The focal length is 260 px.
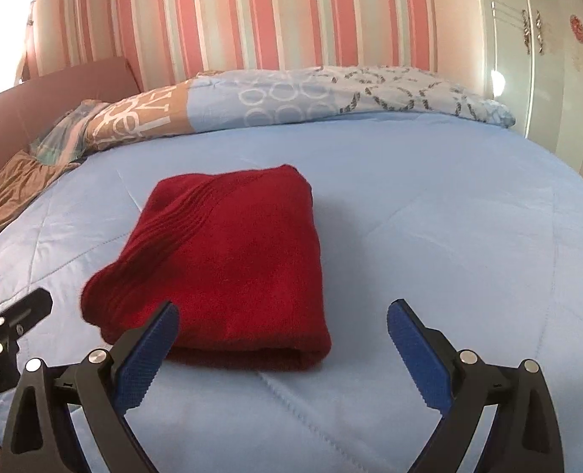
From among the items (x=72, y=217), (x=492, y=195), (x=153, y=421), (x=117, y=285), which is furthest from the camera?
(x=72, y=217)

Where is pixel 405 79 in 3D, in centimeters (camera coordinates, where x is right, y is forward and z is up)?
(47.1, 85.6, 63.2)

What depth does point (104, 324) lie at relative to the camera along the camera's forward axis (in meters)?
0.165

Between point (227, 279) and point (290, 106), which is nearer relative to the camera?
point (227, 279)

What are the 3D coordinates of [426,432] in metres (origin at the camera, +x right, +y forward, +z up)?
(0.097, 0.128, -0.140)

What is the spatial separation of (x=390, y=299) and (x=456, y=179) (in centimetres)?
32.9

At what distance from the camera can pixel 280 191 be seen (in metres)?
0.285

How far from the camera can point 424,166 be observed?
1.527 feet

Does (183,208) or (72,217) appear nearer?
(183,208)

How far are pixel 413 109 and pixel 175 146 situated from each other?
0.787 meters

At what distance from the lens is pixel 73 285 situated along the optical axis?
0.264 m

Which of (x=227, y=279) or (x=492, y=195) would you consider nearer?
(x=227, y=279)

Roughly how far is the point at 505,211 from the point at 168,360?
19.71 inches

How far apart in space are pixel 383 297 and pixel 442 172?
0.339 metres

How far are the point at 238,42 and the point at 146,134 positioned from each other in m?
1.069

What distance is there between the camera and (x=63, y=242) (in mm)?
350

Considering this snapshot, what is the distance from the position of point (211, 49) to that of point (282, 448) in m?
1.968

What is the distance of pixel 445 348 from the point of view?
0.238 ft

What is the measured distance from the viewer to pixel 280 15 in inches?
48.81

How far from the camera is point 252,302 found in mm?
183

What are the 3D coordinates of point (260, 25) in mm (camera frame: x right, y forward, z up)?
(-188, 1289, 1372)

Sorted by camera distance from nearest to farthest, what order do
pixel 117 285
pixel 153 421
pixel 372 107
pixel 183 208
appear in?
pixel 153 421 → pixel 117 285 → pixel 183 208 → pixel 372 107

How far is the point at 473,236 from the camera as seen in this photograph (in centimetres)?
28.7
